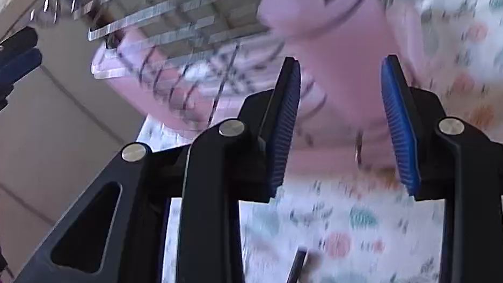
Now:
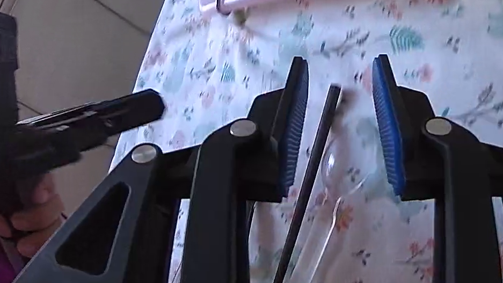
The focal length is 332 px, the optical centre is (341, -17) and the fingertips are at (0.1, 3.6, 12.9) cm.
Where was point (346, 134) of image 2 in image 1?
out of view
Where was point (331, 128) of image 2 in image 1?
[298, 281]
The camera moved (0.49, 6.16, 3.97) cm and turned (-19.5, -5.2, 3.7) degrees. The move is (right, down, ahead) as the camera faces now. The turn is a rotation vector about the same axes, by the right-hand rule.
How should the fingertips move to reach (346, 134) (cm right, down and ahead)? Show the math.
In image 1: out of view, so can't triangulate
Depth by eye ≈ 19.1 cm
Right of the camera ≈ 0.3 cm
Down from the camera ≈ 9.4 cm
Offset = (right, down, depth) - fingertips = (0.3, 9.4, 19.1) - (0.1, 3.6, 12.9) = (0.2, 5.8, 6.2) cm
If I closed now, would that point be between the fingertips? no
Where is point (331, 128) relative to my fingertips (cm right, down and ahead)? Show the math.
In image 1: (298, 281)
Lens distortion: too large to triangulate
Depth by eye ≈ 19.8 cm
Right of the camera ≈ -0.7 cm
Down from the camera ≈ 9.3 cm
Offset = (right, down, depth) - fingertips = (-0.7, 9.3, 19.8) - (0.1, 3.6, 12.9) = (-0.8, 5.7, 6.9) cm
If I closed now, would that point be between the fingertips? no
